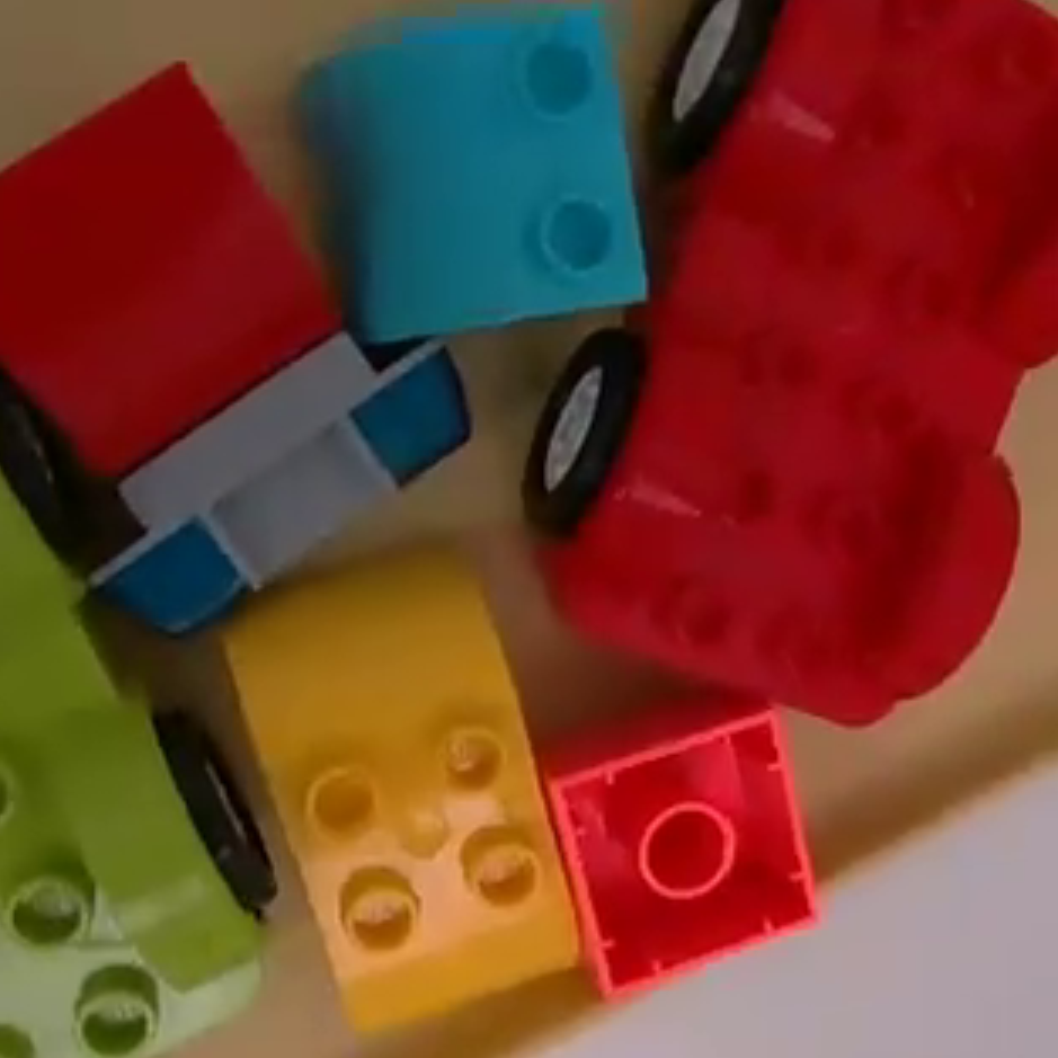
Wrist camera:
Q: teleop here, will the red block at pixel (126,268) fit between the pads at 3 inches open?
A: yes
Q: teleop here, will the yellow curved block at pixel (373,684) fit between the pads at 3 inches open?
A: yes
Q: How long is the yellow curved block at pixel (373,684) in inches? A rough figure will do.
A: 2 inches
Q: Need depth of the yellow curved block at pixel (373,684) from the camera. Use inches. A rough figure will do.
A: 6 inches
